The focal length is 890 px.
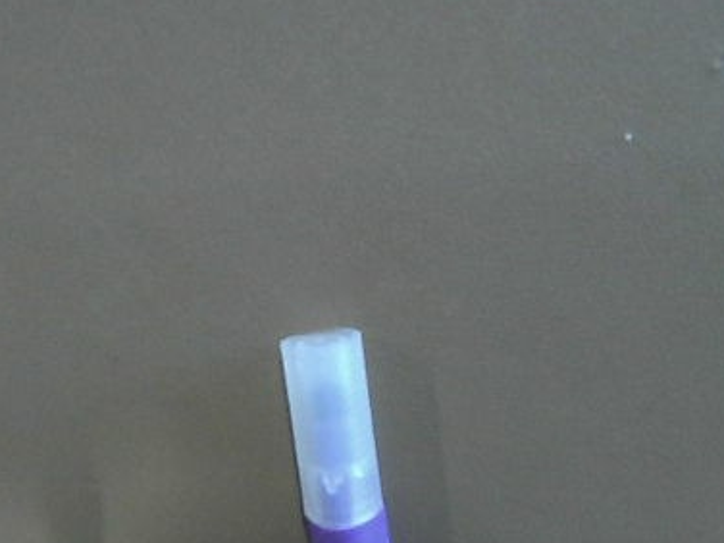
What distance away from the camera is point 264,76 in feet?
0.552

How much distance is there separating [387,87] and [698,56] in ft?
0.181

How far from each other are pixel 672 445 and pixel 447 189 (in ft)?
0.216

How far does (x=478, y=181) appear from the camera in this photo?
170mm

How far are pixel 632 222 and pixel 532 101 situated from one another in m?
0.029

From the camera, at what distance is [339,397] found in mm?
166

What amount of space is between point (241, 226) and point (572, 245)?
63mm

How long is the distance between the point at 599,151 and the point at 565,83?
0.046ft

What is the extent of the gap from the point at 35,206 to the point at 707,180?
5.03 inches

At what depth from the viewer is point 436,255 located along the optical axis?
17.2cm

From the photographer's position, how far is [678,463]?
0.176 m

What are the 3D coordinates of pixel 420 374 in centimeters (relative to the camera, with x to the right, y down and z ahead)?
(1.1, 2.0, 17.5)

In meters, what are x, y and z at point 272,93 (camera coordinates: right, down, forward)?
(-0.017, -0.034, 0.169)

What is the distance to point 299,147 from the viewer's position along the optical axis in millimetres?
170

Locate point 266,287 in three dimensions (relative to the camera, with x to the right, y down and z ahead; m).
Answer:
(-0.019, 0.003, 0.174)

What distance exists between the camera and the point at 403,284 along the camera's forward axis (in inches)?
6.81

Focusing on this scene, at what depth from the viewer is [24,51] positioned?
169mm

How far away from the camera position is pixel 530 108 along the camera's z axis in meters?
0.167
